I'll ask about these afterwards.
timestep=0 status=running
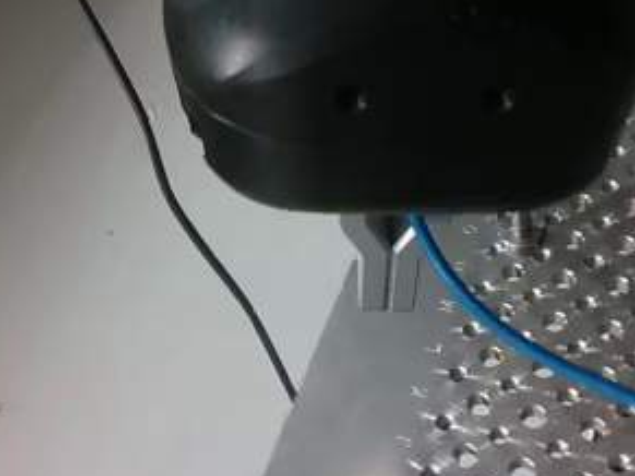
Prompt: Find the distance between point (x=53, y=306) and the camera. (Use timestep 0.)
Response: 1327 millimetres

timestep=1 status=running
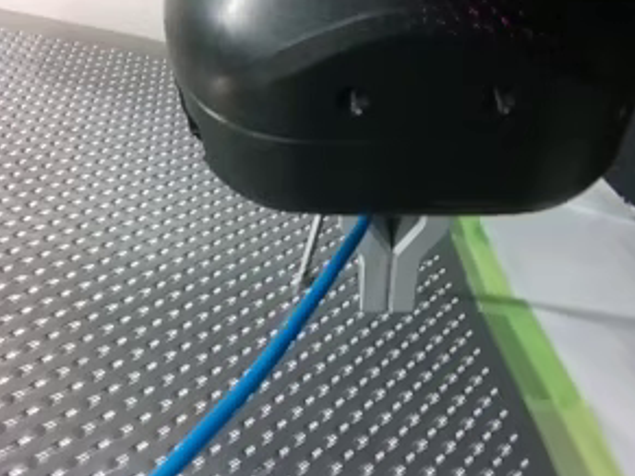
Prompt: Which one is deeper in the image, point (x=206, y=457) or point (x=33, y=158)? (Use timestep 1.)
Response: point (x=33, y=158)

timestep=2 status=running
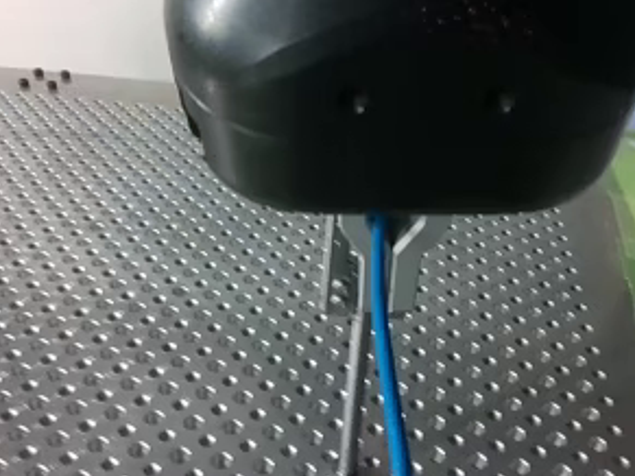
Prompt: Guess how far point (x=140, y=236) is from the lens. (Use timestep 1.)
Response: 521 millimetres

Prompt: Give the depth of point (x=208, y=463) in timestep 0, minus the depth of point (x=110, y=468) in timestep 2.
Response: 697 millimetres

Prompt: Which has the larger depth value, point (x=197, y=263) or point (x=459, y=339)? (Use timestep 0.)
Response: point (x=197, y=263)

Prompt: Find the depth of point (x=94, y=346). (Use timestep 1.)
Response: 418 millimetres

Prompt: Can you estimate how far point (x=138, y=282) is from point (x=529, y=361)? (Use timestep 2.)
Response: 242 millimetres

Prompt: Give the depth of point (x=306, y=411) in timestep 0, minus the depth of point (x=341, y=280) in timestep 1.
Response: -273 millimetres

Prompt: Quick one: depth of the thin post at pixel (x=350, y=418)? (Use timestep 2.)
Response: 277 millimetres

